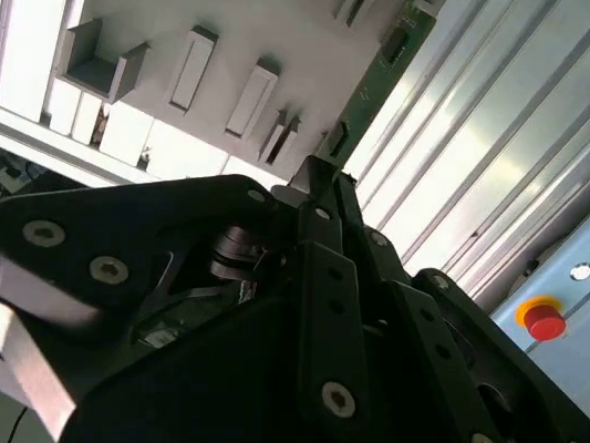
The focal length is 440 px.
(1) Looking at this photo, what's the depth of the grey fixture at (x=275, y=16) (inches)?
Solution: 11.2 in
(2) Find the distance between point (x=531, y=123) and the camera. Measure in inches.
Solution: 12.8 in
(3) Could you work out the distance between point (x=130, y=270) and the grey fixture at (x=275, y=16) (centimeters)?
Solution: 25.5 cm
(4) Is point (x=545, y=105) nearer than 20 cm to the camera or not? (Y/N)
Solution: N
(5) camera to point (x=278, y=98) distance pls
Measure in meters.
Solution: 0.314 m
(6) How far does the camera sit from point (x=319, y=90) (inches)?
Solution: 12.2 in
